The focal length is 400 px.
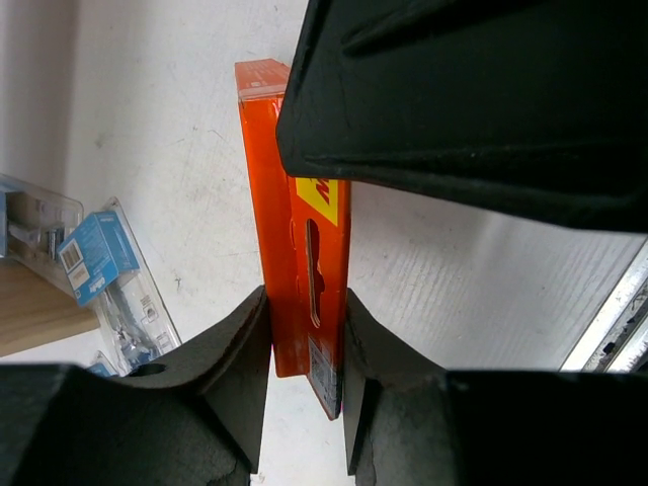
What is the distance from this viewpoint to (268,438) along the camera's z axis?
334 mm

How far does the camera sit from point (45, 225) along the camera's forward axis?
459 mm

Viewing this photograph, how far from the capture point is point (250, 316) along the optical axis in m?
0.11

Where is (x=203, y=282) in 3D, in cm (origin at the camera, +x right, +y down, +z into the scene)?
(-10.5, 3.1, 35.2)

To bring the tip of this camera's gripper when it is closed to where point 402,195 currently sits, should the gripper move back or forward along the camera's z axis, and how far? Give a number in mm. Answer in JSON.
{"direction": "forward", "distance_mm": 105}

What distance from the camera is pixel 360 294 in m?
0.28

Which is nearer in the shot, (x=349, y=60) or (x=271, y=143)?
(x=349, y=60)

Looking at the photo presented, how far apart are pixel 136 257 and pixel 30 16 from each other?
302 millimetres

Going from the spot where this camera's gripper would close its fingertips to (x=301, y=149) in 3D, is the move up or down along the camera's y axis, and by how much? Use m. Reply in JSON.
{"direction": "up", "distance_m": 0.039}

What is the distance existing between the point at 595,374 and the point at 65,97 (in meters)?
0.52

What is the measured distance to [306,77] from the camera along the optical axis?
0.258ft

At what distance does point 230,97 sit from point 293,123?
254 mm

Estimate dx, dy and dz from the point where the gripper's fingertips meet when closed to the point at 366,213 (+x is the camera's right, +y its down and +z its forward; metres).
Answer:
(0.035, -0.040, 0.119)

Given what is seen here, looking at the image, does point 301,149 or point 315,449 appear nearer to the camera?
point 301,149

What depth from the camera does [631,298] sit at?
202 mm

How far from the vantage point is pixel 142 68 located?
1.180ft

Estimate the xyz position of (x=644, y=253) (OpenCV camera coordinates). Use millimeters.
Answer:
(162, 3, 198)

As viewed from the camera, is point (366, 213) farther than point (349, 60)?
Yes

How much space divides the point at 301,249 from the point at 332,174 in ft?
0.14

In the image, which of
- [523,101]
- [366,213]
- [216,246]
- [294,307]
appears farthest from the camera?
[216,246]

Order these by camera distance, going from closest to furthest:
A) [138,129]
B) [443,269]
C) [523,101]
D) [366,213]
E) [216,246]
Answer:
1. [523,101]
2. [443,269]
3. [366,213]
4. [216,246]
5. [138,129]

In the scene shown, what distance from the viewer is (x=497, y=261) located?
23.1 centimetres

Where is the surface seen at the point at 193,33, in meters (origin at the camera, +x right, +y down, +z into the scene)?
(-0.106, -0.176, 0.325)

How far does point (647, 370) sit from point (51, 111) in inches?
22.32

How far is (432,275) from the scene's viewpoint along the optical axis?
251mm

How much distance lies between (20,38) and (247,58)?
1.104ft

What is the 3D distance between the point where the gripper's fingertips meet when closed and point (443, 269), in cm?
12.7
